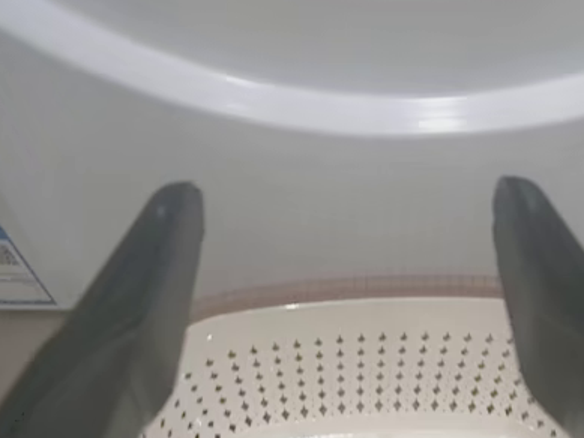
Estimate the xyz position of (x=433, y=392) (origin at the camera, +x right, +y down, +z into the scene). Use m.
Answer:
(0.099, 0.120, 0.511)

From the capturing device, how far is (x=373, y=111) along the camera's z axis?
37.4 cm

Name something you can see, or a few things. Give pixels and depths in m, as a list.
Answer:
- basket (340, 357): 0.481 m

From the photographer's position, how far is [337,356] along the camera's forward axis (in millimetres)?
478

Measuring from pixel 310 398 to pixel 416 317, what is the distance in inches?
4.49

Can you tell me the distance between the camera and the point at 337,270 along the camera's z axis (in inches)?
19.40

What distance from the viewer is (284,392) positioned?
50.8 centimetres

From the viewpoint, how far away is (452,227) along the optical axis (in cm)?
44.1

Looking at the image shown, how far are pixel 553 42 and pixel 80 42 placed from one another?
0.22m

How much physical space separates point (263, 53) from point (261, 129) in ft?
0.13

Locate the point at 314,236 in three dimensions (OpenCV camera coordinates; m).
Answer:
(0.015, 0.010, 0.459)

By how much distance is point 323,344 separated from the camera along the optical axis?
46.7 centimetres

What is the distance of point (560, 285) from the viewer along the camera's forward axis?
8.2cm

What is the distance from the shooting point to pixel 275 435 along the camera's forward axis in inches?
20.98

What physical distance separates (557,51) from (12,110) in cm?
27.3
